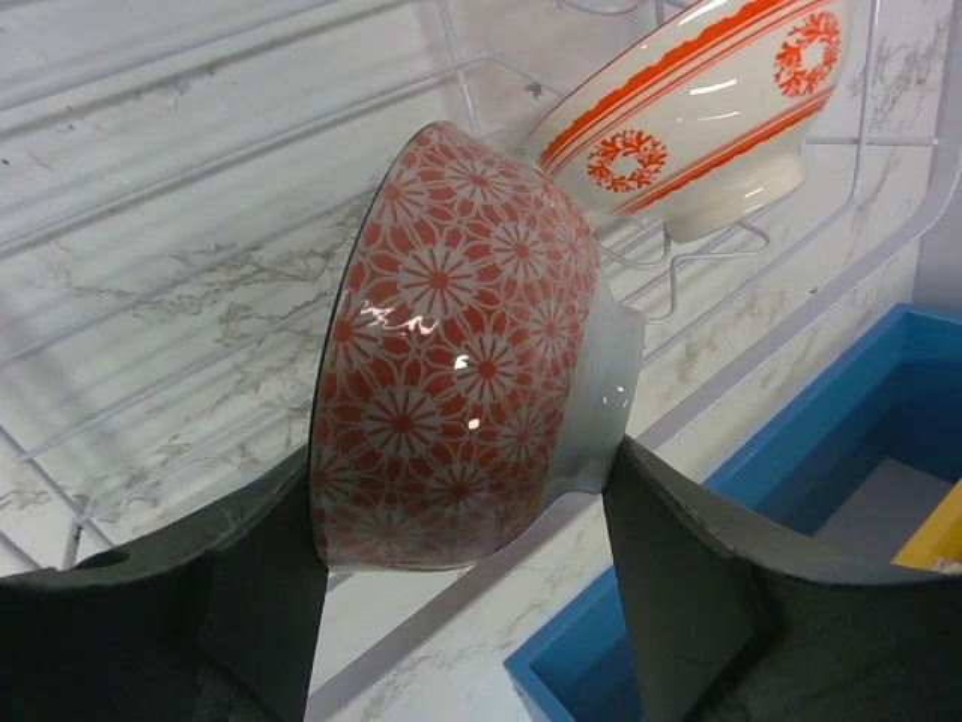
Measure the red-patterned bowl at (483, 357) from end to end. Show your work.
Physical size ≈ 8.8 cm
Opposite edges: (429, 568), (529, 167)
Size in pixels = √((529 - 429)² + (568 - 167)²) = 413 px
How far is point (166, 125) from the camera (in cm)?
19.1
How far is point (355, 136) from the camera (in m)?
0.226
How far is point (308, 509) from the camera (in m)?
0.114
